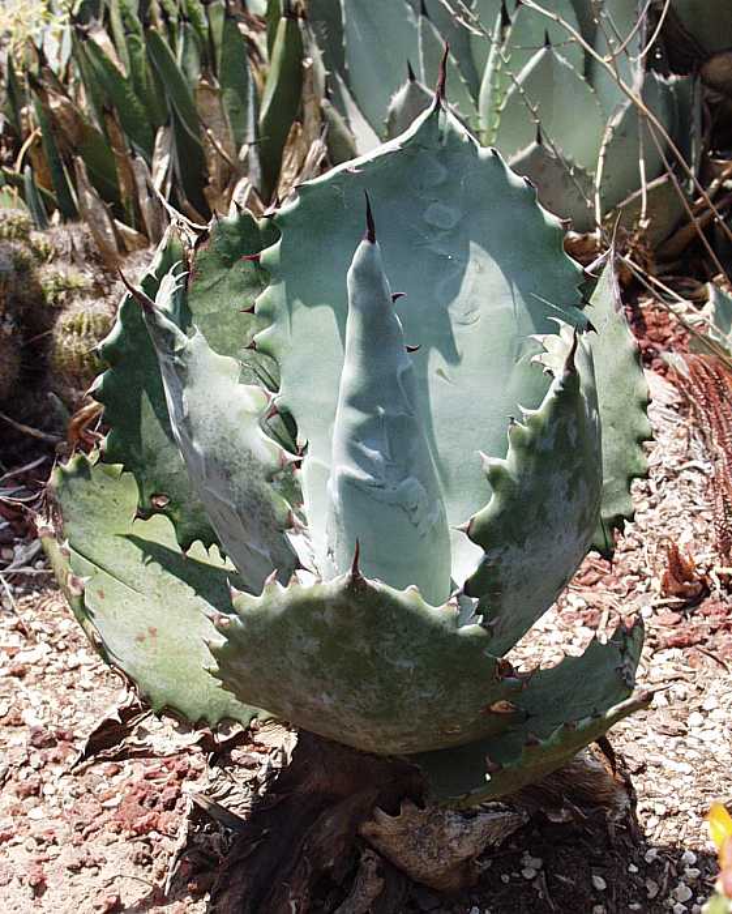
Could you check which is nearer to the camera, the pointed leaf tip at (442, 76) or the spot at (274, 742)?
The pointed leaf tip at (442, 76)
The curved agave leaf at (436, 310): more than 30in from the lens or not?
Yes
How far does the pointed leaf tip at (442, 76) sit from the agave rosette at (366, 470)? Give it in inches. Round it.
9in
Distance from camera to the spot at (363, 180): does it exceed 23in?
Yes
